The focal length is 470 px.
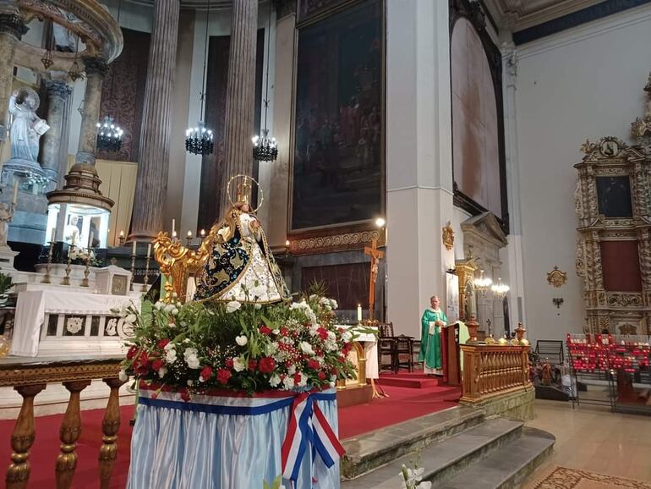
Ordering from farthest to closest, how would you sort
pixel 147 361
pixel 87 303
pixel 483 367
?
pixel 483 367 > pixel 87 303 > pixel 147 361

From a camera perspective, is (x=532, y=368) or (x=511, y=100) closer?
(x=532, y=368)

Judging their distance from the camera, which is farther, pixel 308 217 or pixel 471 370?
pixel 308 217

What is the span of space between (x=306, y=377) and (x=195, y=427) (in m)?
0.58

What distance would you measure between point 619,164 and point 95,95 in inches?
604

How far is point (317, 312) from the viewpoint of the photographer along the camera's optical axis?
276 centimetres

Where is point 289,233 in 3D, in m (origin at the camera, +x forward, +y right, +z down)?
(14.23, -1.08, -0.34)

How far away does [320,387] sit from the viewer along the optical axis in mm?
2463

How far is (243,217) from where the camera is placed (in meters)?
3.36

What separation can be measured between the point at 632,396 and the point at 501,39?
1487 centimetres

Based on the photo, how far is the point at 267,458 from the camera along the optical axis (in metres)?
2.21

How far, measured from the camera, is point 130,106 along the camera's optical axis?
15422 millimetres

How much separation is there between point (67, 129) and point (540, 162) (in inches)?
622

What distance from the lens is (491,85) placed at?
57.0 ft

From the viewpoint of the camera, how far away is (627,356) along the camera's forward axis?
31.6 ft

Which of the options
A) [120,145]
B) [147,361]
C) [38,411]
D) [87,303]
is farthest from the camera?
[120,145]

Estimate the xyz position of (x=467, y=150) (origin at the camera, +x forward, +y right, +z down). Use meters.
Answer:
(14.31, 4.30, -2.86)

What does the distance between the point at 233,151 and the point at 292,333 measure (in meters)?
10.6

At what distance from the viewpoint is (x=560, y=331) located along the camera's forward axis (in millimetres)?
15867

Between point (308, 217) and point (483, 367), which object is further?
point (308, 217)

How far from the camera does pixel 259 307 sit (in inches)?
97.6

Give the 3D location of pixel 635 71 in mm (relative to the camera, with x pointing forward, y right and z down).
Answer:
(15820, 10392, -5798)

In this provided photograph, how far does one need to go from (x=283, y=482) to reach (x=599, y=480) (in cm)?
409
